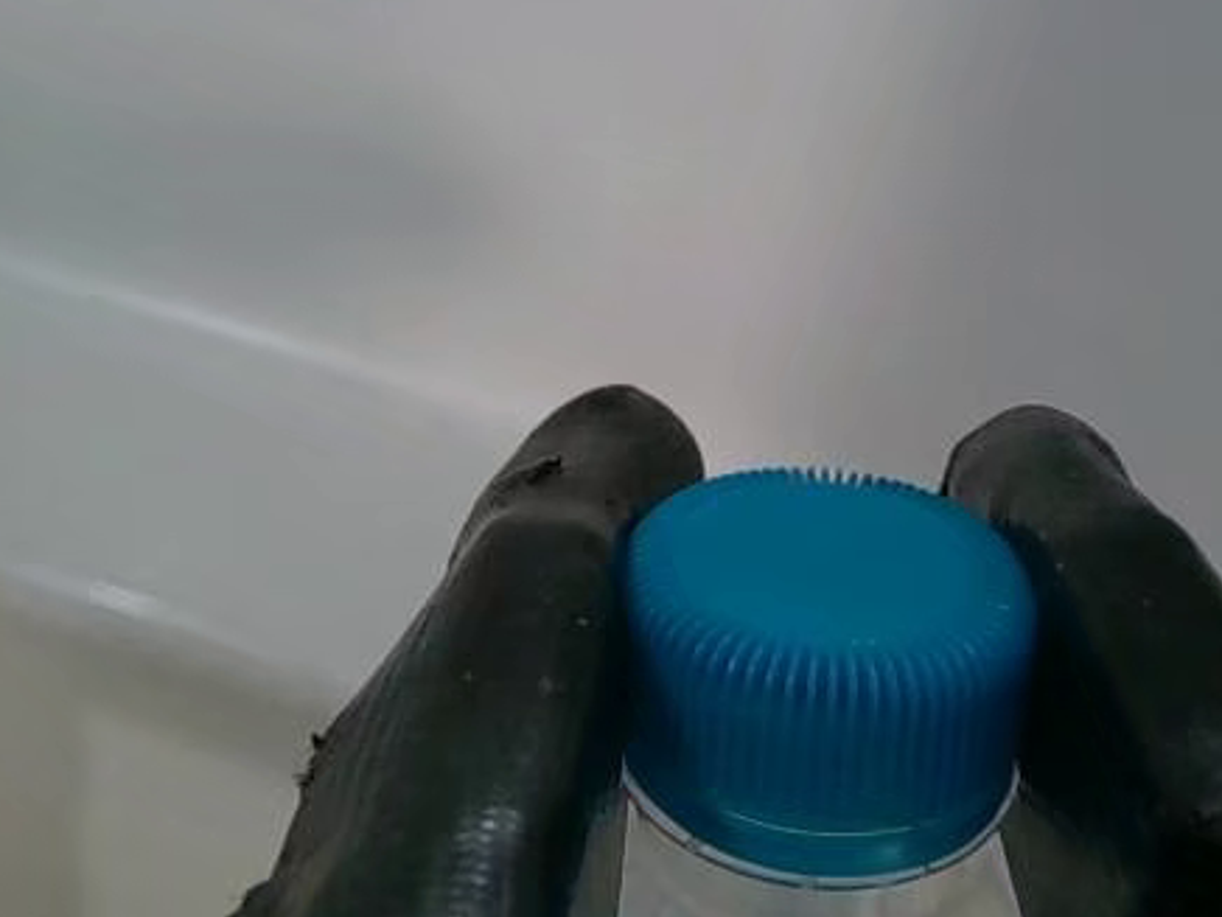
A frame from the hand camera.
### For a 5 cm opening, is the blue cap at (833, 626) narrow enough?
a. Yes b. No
a

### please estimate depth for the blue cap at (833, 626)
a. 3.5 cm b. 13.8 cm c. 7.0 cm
c

